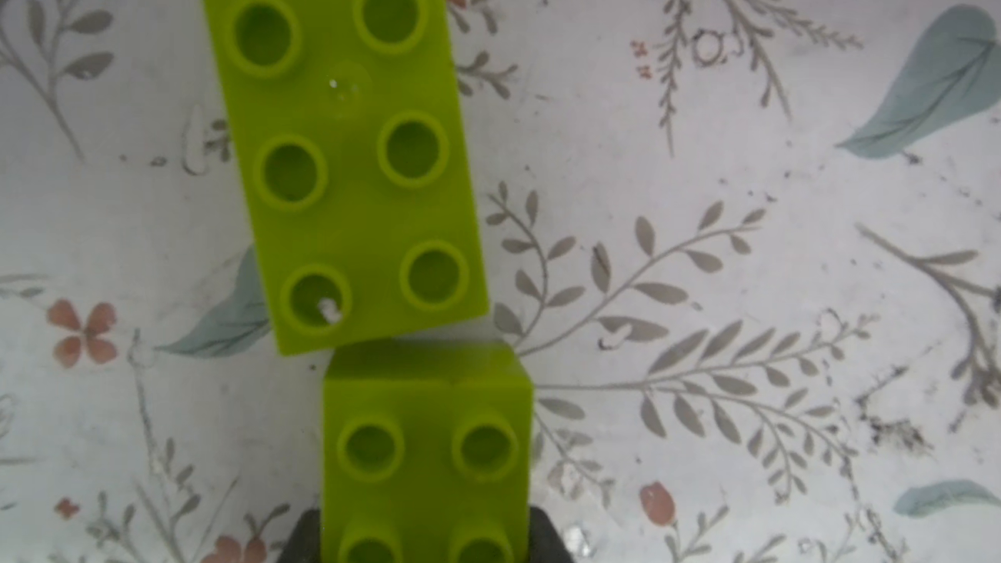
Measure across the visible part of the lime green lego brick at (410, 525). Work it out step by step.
Actual size ≈ 2.9 cm
Opposite edges: (322, 524), (526, 527)
Size in pixels = √((526 - 322)² + (527 - 524)²) = 204 px
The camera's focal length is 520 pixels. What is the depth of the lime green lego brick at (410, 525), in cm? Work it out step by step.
Distance from the camera = focal length × actual size / size in pixels = 520 × 2.9 / 204 = 7.4 cm
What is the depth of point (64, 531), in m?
0.093
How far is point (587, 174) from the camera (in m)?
0.090
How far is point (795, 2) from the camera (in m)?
0.088
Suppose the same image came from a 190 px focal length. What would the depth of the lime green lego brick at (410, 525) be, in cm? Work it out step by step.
Distance from the camera = focal length × actual size / size in pixels = 190 × 2.9 / 204 = 2.7 cm
